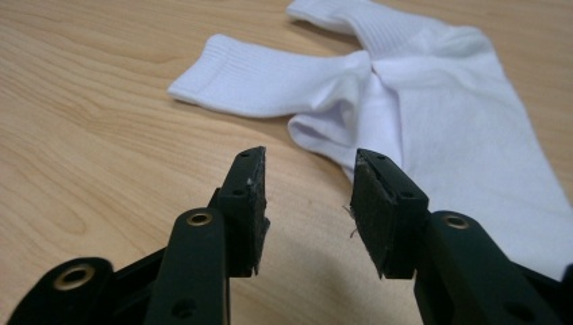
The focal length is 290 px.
**Question:** what is distance of the socks located at (434, 110) to the camera
**Answer:** 0.152 m

**Question:** Depth reading at the spot at (226, 119)?
**Answer:** 0.181 m

**Question:** Depth reading at the spot at (416, 73)?
**Answer:** 0.190 m

**Question:** From the camera, how far is the spot at (412, 52)?
**Answer:** 0.203 m

**Question:** When you look at this photo, can you tell me which of the two, the spot at (323, 25) or the spot at (389, 253), is positioned farther away from the camera that took it?
**Answer:** the spot at (323, 25)

**Question:** Need the camera-distance difference: the spot at (362, 23) minus the spot at (315, 186).
**Answer:** 0.052 m

